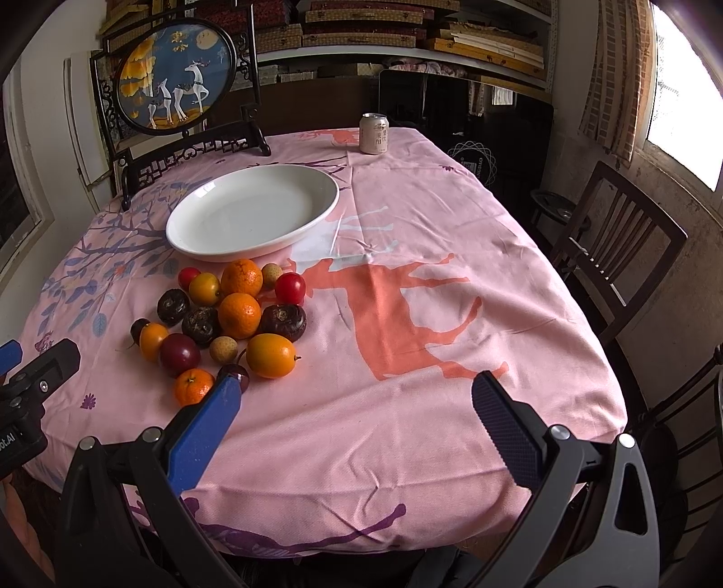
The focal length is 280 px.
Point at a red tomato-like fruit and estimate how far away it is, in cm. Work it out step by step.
Pixel: (289, 288)
Edge pixels: (274, 287), (306, 289)
Apparent span = √((306 − 274)² + (289 − 287)²) = 32 px
Actual span ≈ 3.1 cm
Depth = focal length × actual span ÷ apparent span = 280 × 3.1 ÷ 32 = 27.1 cm
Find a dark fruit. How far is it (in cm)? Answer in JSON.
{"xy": [279, 319], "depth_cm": 23.5}
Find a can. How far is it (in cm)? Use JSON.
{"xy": [373, 125], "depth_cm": 51.7}
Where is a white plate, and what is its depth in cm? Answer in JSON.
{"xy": [254, 211], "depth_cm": 38.1}
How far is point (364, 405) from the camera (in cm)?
19.2
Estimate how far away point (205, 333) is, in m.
0.225
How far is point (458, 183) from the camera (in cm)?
45.1
